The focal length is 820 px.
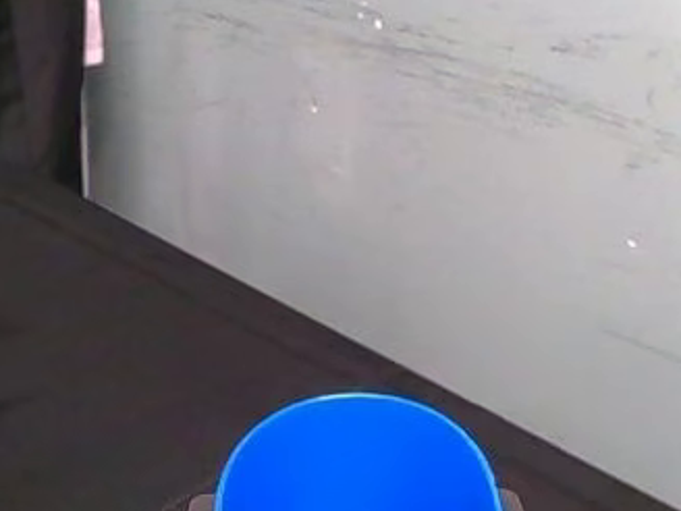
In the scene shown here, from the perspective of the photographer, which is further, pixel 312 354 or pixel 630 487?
pixel 312 354

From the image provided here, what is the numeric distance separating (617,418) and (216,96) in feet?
2.076

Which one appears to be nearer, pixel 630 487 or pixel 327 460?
pixel 327 460

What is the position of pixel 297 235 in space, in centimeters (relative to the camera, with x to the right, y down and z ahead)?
(-5.5, -2.4, 103.3)

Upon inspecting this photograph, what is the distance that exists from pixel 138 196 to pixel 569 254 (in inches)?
29.00

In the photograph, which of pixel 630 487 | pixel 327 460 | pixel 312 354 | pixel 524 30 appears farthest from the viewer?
pixel 524 30

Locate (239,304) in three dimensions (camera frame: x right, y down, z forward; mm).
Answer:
(-81, 39, 651)

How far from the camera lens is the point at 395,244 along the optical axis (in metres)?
0.922

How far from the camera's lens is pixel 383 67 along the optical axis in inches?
34.41

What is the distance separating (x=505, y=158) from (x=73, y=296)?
1.379 ft

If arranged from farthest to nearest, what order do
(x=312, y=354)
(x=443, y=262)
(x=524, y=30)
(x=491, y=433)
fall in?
(x=443, y=262), (x=524, y=30), (x=312, y=354), (x=491, y=433)

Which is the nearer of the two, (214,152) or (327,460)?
(327,460)

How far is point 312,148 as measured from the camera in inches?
38.44

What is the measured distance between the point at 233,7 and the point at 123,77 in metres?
0.287

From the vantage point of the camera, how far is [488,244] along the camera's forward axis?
2.734 feet

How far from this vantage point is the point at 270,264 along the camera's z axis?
3.559 feet

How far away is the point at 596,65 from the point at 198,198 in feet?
2.044

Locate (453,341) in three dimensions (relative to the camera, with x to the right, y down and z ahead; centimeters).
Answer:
(12.3, 9.5, 89.9)

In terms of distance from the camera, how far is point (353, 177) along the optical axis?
94.1 cm

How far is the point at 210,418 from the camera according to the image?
0.511 metres

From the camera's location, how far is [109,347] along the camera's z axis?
22.63 inches

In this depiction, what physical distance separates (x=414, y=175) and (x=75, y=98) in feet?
1.459

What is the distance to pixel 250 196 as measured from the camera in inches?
42.43
